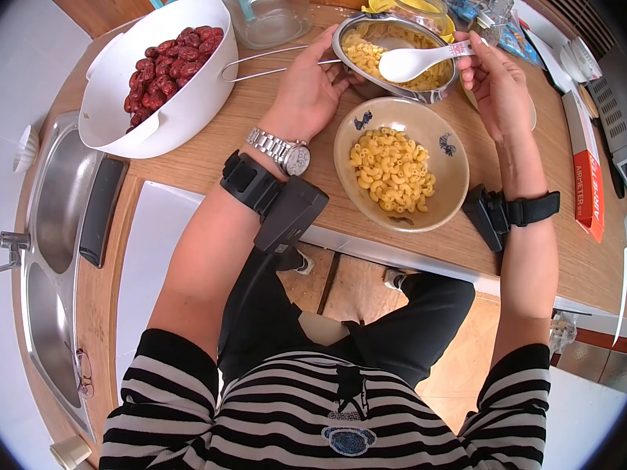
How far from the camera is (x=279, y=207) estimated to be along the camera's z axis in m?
0.195

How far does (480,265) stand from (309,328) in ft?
1.327

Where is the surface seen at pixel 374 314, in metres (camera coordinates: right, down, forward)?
(0.255, 0.332, 0.954)

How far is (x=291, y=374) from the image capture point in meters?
0.225

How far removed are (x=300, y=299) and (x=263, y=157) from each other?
2.788ft

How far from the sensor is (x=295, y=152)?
20.4cm

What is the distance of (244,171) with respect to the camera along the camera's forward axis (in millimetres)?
193

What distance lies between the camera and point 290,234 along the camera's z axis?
200 mm

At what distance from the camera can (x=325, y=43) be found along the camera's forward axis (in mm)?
174

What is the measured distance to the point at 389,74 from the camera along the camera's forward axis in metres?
0.229

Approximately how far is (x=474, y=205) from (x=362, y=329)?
37.8cm

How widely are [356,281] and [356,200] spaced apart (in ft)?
2.707

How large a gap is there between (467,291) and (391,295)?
19.14 inches

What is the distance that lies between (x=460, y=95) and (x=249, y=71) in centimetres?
29.0

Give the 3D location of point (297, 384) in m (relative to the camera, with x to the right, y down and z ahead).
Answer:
(-0.014, 0.152, 0.212)

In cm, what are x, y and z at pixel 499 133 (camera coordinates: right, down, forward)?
(18.0, -9.4, 16.6)

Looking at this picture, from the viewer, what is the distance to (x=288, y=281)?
3.243 feet

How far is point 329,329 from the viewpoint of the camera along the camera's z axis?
1.785 feet
